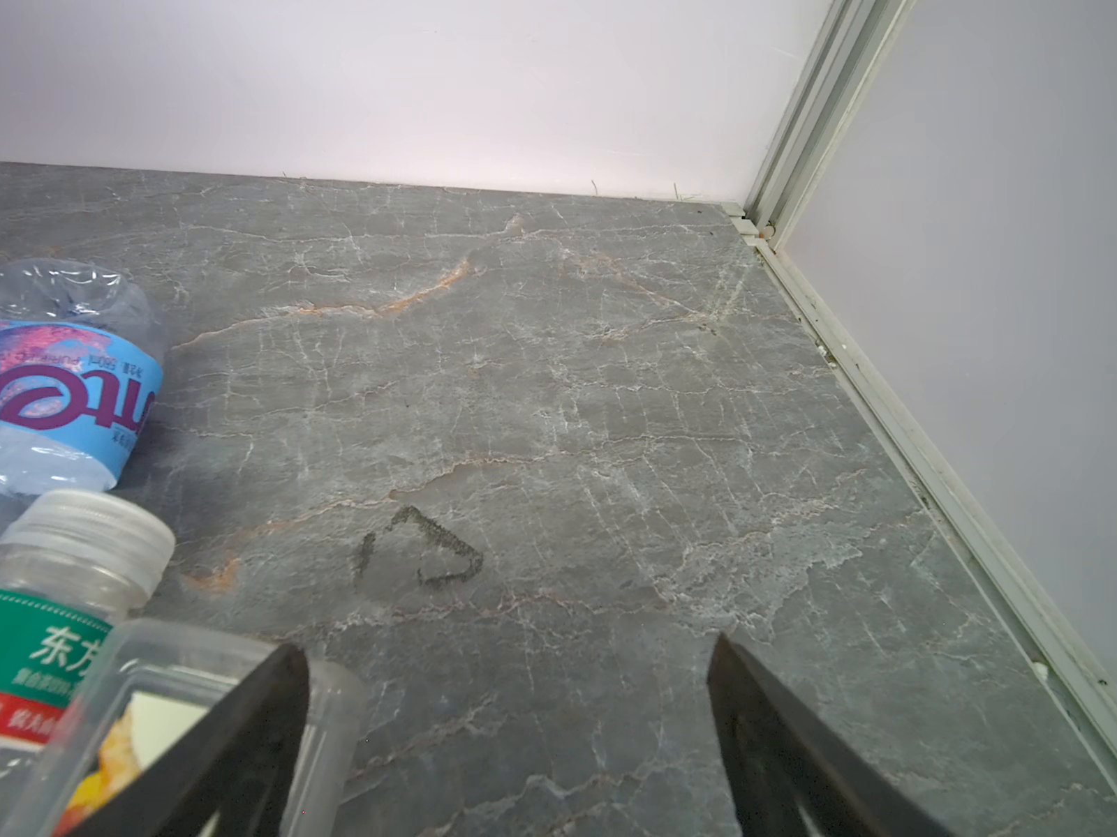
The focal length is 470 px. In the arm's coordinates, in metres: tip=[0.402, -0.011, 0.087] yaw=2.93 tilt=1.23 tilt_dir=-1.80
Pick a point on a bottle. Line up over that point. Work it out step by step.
Bottle: pixel (52, 573)
Where the gripper would land: (494, 750)
Gap right in the picture ~ -0.129 m
Gap up in the picture ~ 0.031 m
Picture right, in the arm's axes = (cos(yaw), sin(yaw)) = (cos(2.93), sin(2.93)) = (-0.978, 0.210)
Picture up, in the arm's axes = (-sin(yaw), cos(yaw)) = (-0.210, -0.978)
Move = gap right * picture right + gap up * picture up = -0.129 * (-0.978, 0.210) + 0.031 * (-0.210, -0.978) = (0.120, -0.057) m
Target = tip + move = (0.402, -0.011) + (0.120, -0.057) = (0.522, -0.068) m
Length of the move = sqrt(0.120**2 + (-0.057)**2) = 0.133 m
Lined up before moving (within 0.02 m)? 0.133 >= 0.02, so no
